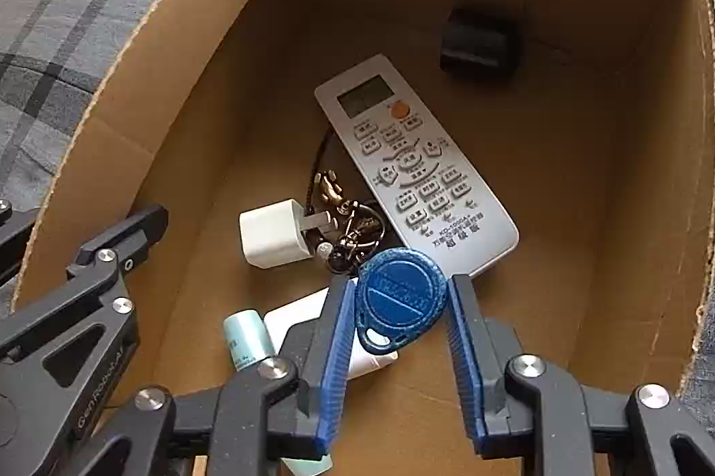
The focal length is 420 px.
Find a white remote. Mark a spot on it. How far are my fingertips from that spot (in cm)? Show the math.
Where the fingertips would meet: pixel (404, 296), depth ≈ 12.9 cm
White remote: pixel (412, 165), depth ≈ 20.1 cm
Ahead = object depth - fingertip depth = 20.1 - 12.9 = 7.2 cm
Right of the fingertips ≈ 0.4 cm
Down from the fingertips ≈ -4.4 cm
Straight-line distance = √(ahead² + right² + down²) = √(7.2² + 0.4² + (-4.4)²) = 8.4 cm
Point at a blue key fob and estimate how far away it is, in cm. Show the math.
Location: (400, 297)
Opposite edges: (401, 247), (401, 347)
Size in the image = 347 - 247 = 100 px
Real size ≈ 2.9 cm
Depth = focal length · real size / size in the image = 420 · 2.9 / 100 = 12.2 cm
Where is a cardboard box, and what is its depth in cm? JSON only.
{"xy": [646, 198], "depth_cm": 15.3}
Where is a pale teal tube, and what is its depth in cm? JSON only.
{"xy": [246, 338], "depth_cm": 17.9}
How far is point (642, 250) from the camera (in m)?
0.144
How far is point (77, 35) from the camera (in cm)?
29.3
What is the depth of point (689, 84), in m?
0.128
